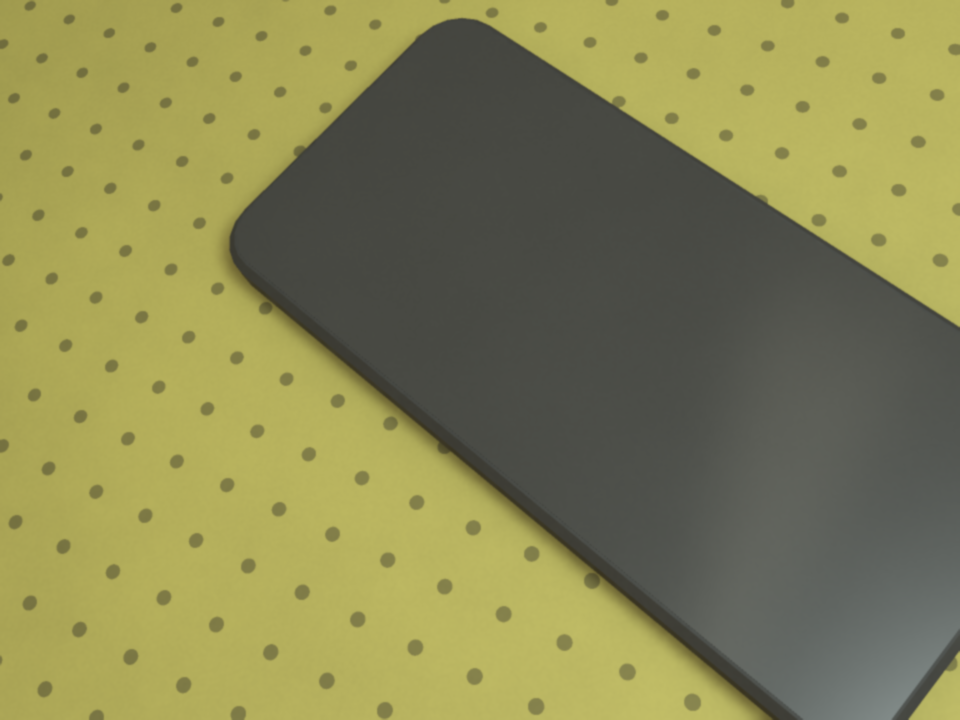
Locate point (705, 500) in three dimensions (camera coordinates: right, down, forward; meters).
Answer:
(0.036, 0.023, 0.183)

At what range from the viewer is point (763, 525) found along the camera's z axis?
0.592 ft

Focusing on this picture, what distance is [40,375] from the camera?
8.60 inches

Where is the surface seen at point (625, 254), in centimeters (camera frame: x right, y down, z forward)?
(2.6, -1.9, 20.2)

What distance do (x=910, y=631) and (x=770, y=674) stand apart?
2.2 centimetres

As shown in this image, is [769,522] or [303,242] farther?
[303,242]

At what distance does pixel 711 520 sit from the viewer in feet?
0.597

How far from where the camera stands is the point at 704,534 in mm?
181

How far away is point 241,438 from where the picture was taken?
208 mm

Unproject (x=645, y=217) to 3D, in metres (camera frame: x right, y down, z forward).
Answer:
(0.030, -0.025, 0.204)

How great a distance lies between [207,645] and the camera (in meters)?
0.194

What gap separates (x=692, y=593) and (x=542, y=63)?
10.5 centimetres

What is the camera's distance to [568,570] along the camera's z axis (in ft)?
0.625

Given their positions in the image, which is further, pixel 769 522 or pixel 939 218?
pixel 939 218

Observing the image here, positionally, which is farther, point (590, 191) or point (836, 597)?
point (590, 191)

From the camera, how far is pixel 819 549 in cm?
17.8

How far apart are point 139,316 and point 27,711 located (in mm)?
74

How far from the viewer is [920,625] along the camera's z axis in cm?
17.2

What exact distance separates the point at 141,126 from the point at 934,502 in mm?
169

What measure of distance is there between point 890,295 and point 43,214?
164 millimetres

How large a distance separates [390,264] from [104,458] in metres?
0.064
